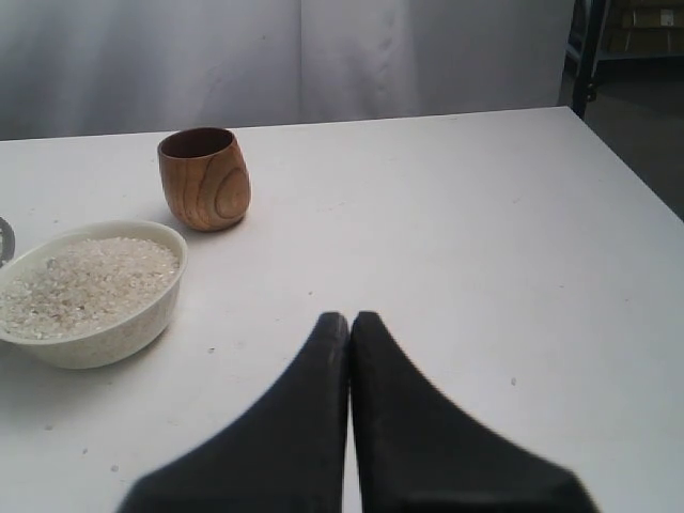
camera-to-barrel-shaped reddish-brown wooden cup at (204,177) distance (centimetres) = 45
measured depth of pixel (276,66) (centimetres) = 85
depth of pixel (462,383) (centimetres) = 33
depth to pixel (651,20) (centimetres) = 333
